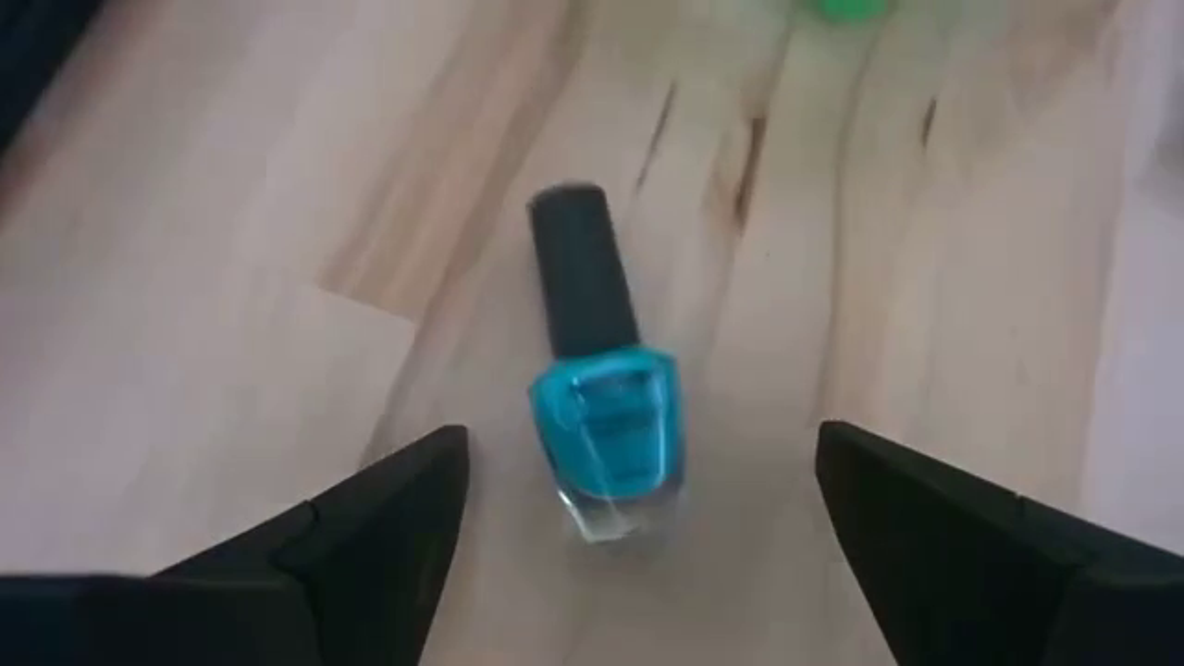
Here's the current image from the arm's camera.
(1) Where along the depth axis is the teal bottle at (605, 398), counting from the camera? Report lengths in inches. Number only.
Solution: 4.1
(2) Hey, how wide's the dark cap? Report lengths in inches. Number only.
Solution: 0.6
